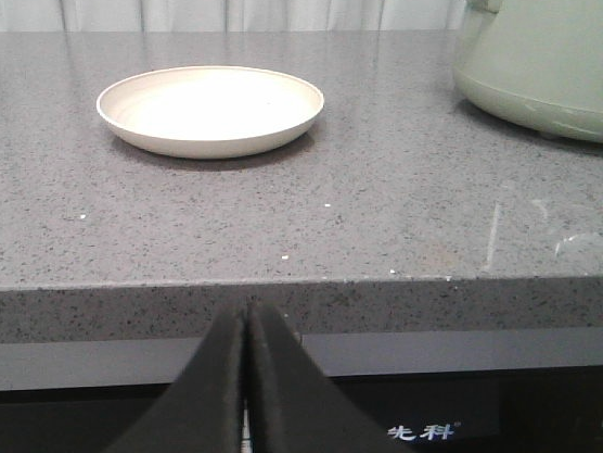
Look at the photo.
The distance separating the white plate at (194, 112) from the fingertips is 404 millimetres.
